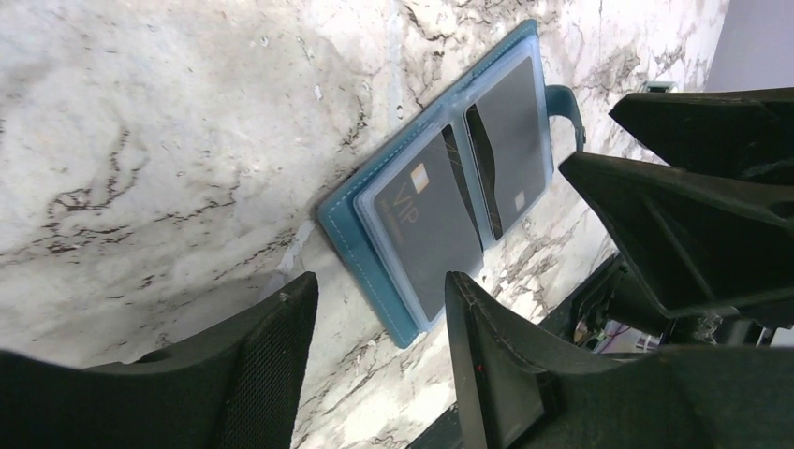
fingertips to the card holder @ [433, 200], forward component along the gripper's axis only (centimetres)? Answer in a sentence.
Measured along the approach axis, the fingertips are short of the card holder @ [433, 200] by 4.5 centimetres.

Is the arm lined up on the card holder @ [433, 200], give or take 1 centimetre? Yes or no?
no

